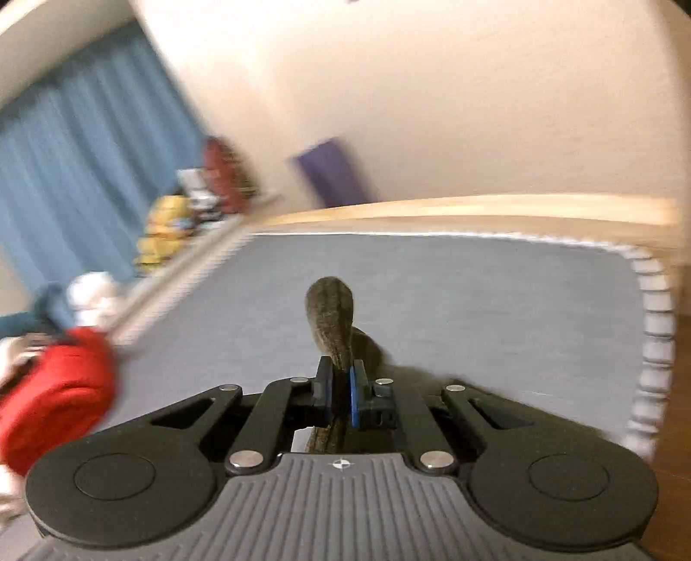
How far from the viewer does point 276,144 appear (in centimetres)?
139.1

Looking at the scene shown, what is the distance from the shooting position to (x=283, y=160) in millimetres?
1430

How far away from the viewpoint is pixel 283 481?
54mm

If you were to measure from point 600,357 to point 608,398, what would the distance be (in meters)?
0.051

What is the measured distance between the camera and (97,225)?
1537 millimetres

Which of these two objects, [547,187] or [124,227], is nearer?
[547,187]

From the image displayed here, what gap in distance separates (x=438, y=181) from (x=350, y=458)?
1.147 m

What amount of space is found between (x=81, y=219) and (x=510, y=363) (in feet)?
7.295

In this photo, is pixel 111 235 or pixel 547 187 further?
pixel 111 235

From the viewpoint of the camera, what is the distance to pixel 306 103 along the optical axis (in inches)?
47.44

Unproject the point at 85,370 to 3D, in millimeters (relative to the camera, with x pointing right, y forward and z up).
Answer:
(-792, 730, -219)

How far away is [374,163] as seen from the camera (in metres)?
1.217

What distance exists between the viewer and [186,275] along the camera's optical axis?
4.406 ft

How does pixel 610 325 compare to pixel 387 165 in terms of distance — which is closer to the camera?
pixel 610 325

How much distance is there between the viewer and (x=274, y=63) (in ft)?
3.699

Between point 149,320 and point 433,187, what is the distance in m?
1.301

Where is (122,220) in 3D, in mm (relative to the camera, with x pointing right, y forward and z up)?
(-1387, 1616, 477)

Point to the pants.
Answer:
[331, 315]
